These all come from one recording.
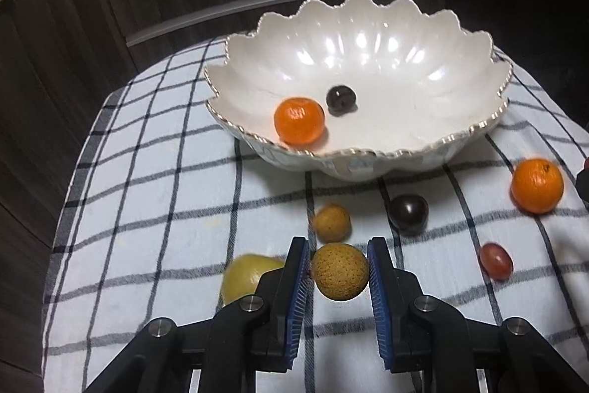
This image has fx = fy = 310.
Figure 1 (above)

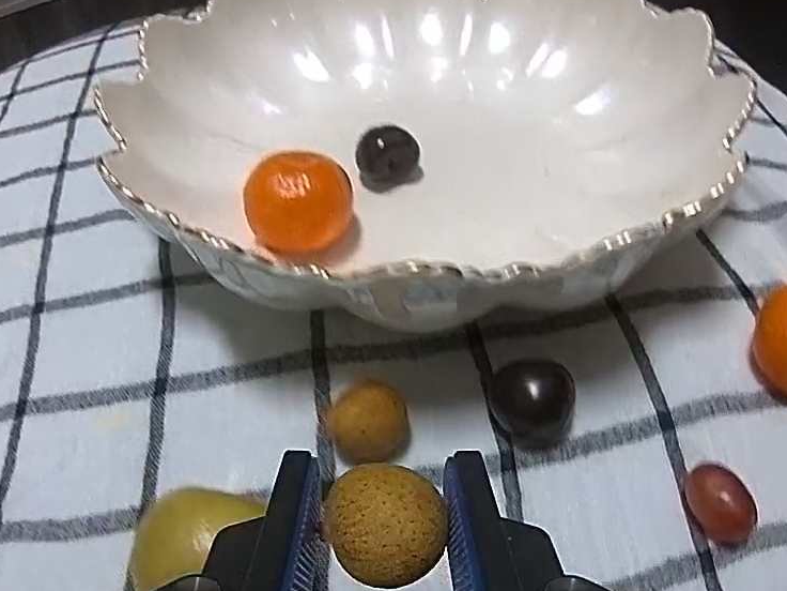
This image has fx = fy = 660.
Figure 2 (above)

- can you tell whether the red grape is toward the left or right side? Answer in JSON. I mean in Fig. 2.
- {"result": "right"}
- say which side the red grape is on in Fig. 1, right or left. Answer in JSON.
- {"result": "right"}
